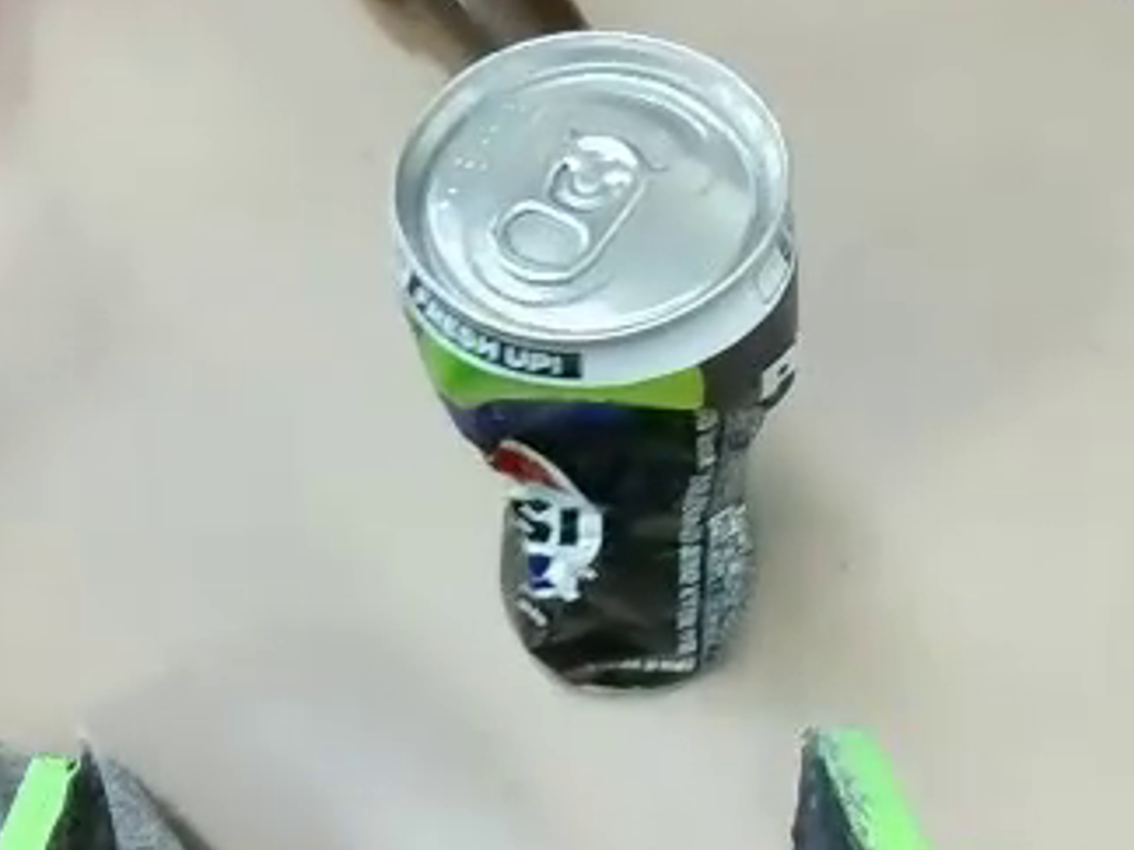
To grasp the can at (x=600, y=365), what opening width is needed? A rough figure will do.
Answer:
2 in
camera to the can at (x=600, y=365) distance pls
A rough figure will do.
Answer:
6 in
